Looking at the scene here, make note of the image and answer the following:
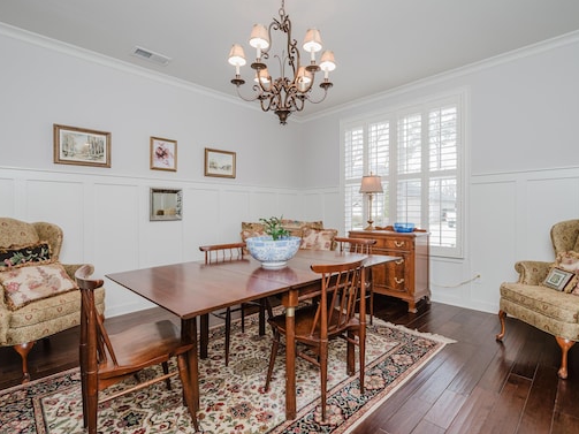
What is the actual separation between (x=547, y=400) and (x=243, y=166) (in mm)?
4208

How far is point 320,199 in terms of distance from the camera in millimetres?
5346

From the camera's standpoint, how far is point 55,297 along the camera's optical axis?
250cm

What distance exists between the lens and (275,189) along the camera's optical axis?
525cm

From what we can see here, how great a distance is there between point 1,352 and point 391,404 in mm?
3205

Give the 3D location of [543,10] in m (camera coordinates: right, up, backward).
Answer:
(2.19, 1.77, -2.61)

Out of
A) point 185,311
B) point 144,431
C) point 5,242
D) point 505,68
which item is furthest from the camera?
point 505,68

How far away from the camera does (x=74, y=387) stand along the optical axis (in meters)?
2.13

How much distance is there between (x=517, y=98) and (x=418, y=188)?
142cm

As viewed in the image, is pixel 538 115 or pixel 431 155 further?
pixel 431 155

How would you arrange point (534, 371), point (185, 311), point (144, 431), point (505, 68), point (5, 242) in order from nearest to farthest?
point (185, 311), point (144, 431), point (534, 371), point (5, 242), point (505, 68)

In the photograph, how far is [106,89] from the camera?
3531mm

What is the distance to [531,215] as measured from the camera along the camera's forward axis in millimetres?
3251

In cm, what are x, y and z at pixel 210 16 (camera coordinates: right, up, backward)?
(-70, 177, -275)

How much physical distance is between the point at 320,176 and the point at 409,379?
147 inches

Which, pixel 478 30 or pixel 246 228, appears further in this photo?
pixel 246 228

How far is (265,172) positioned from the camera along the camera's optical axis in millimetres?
5109

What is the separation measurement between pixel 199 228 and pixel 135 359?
283 centimetres

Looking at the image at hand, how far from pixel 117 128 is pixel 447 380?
13.3 feet

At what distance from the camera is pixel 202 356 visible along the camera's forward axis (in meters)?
2.48

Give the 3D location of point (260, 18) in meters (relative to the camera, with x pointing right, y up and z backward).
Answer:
(-0.25, 1.76, -2.76)

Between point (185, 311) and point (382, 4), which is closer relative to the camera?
point (185, 311)

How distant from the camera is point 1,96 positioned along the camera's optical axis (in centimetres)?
294
